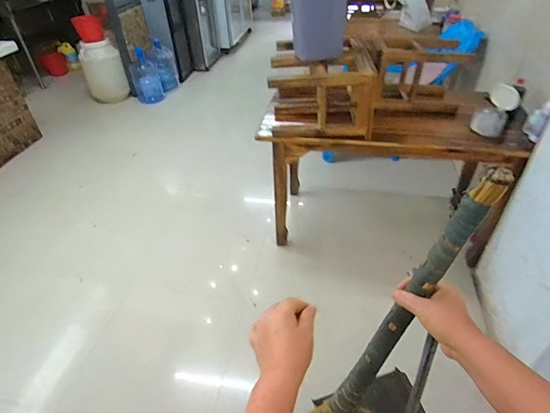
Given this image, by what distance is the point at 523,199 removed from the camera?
1430 mm

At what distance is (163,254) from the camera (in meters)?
2.08

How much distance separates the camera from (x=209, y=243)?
6.880ft

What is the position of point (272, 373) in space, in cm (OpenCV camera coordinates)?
(-0.2, 18.8, 39.8)

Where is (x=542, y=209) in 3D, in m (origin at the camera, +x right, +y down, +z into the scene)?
(0.987, 0.012, 1.309)

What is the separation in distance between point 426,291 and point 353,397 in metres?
0.37

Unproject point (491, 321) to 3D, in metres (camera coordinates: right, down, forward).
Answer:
(0.981, 0.524, 1.607)

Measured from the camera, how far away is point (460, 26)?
225.0 centimetres

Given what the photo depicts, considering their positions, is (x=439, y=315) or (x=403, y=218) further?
(x=403, y=218)

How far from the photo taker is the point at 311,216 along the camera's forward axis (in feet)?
8.26

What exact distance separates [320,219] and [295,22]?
1368mm

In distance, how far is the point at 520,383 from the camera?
0.38 metres

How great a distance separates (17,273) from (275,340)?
6.686ft

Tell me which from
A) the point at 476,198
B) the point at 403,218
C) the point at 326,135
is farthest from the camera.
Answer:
the point at 403,218

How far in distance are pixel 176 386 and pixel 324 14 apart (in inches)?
67.67

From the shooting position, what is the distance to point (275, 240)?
1.98m

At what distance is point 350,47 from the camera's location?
1.69 metres

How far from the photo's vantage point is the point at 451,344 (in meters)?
0.44

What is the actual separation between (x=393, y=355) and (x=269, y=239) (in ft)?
3.29

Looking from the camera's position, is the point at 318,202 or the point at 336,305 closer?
the point at 336,305

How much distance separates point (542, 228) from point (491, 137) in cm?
44.5

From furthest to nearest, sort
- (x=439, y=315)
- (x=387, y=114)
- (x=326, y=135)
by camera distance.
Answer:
(x=387, y=114) > (x=326, y=135) > (x=439, y=315)

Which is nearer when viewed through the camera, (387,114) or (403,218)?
(387,114)
